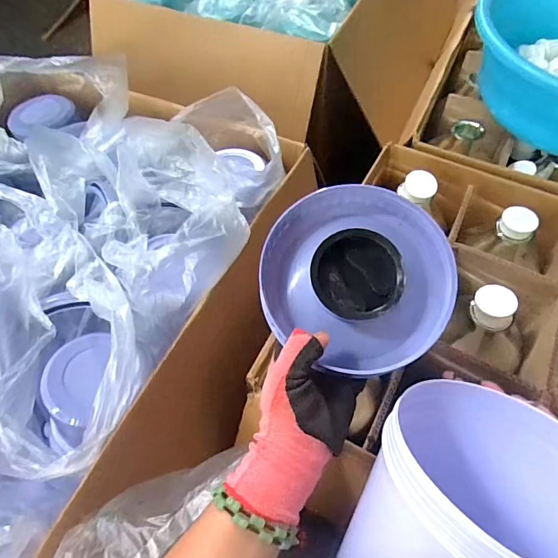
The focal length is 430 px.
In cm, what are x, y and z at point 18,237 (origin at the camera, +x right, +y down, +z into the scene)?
(-30.4, -4.9, 50.4)

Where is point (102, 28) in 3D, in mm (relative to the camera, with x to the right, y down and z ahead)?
(-335, -477, 820)

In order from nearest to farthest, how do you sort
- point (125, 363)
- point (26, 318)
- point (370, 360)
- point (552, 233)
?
point (370, 360)
point (125, 363)
point (26, 318)
point (552, 233)

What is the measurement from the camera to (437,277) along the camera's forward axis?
14.07 inches

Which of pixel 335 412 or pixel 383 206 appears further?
pixel 383 206

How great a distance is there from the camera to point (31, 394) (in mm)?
451

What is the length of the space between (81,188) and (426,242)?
435 mm

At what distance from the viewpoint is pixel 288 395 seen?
299 millimetres

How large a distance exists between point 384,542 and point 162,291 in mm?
282

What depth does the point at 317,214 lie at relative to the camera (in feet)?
1.255

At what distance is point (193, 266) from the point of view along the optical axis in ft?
1.339

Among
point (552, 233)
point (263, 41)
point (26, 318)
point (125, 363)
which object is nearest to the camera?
point (125, 363)

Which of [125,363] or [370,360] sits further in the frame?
[125,363]

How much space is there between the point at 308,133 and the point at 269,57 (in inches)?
5.50

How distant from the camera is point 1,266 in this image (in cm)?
43.7

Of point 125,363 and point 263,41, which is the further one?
point 263,41

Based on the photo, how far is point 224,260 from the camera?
43.1 centimetres

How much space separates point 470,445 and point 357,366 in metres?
0.108

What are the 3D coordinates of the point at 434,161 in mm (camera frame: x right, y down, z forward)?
(235, -176, 641)

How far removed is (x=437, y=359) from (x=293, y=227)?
9.72 inches

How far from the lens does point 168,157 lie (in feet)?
1.643

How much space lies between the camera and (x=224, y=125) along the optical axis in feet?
1.927

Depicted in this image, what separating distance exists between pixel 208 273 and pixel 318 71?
0.466 meters
